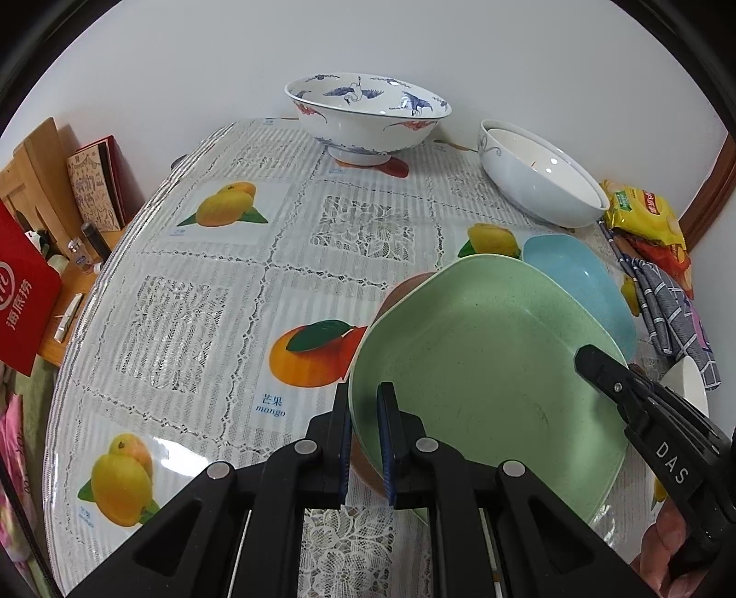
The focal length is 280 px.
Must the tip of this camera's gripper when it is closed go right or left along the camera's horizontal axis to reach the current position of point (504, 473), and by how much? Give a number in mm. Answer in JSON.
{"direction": "right", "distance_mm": 39}

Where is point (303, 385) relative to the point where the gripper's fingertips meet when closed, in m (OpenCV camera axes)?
(-0.034, 0.003, 0.027)

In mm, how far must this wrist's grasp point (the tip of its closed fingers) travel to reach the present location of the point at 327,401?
34

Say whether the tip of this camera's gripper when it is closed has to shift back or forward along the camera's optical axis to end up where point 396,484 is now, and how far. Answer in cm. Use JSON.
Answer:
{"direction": "back", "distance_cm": 6.3}

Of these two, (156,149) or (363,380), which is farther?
(156,149)

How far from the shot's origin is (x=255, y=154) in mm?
271

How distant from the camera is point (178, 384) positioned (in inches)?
5.67

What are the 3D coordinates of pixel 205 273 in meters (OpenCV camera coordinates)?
(-0.116, -0.035, 0.184)

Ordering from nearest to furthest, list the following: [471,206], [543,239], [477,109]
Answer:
[543,239]
[471,206]
[477,109]

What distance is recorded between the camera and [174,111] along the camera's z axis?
0.968 feet

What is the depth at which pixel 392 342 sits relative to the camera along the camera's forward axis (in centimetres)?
13.7

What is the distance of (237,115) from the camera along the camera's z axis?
324 mm

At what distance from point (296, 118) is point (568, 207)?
0.38 meters

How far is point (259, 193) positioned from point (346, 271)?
4.86 inches

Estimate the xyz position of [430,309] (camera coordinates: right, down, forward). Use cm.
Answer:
(3.5, -0.6, 14.6)

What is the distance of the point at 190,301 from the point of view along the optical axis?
172 millimetres

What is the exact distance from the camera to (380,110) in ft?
0.98

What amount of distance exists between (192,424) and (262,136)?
0.34 metres

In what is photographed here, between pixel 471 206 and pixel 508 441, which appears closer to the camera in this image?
pixel 508 441

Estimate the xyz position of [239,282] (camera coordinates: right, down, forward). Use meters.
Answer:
(-0.086, -0.027, 0.184)

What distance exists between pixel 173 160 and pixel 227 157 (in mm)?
252

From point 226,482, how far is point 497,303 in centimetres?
15.8

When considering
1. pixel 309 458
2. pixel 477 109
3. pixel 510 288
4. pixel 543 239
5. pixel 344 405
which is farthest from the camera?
pixel 477 109

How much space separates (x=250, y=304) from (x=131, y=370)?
100 millimetres

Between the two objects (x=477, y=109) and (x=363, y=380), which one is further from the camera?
(x=477, y=109)

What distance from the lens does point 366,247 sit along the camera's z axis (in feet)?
0.70

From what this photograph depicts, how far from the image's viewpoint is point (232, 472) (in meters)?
0.07
